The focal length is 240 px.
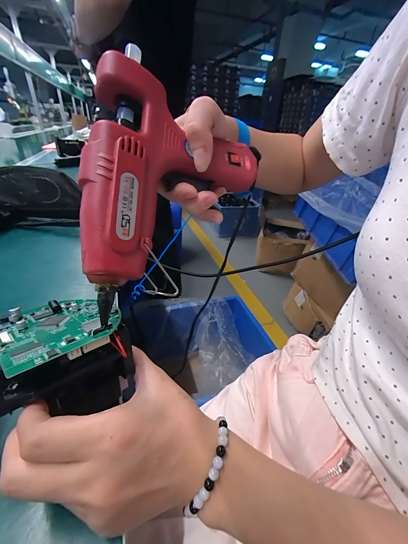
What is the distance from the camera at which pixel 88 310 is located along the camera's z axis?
0.177 m

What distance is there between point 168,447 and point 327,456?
0.536 ft

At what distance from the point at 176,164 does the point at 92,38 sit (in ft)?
2.432

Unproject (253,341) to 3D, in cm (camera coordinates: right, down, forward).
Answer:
(22.1, 31.1, 106.2)

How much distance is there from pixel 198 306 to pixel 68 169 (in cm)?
80.0

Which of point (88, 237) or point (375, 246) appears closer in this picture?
point (88, 237)

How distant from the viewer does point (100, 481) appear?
0.110m

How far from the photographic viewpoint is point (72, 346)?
0.424 feet

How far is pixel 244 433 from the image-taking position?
0.921 feet

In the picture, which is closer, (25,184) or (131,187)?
(131,187)

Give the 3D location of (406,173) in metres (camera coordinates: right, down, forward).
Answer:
(0.139, -0.068, 0.164)

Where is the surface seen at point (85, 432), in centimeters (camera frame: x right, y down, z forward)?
(-5.7, 7.7, 11.5)

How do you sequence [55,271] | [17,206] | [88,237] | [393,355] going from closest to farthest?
1. [88,237]
2. [393,355]
3. [55,271]
4. [17,206]

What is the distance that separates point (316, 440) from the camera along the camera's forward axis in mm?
222

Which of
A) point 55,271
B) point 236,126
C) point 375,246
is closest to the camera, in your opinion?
point 375,246

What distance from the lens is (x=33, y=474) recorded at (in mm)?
109

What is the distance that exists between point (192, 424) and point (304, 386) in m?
0.170

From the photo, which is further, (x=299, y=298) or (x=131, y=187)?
(x=299, y=298)

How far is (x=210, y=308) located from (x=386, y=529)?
85.6cm

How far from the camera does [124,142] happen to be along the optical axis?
143 millimetres

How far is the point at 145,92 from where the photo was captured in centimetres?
15.6

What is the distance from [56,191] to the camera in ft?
1.601

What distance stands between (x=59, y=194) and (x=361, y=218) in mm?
851
